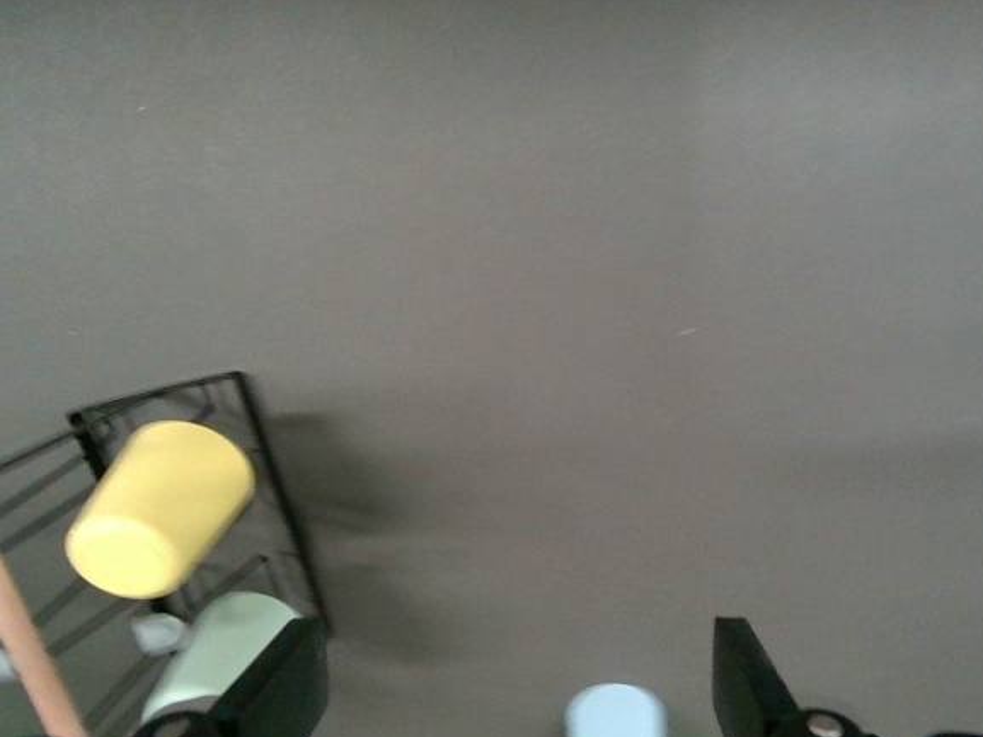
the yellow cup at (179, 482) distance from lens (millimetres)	377
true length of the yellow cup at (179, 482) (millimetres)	105
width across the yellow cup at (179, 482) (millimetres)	70
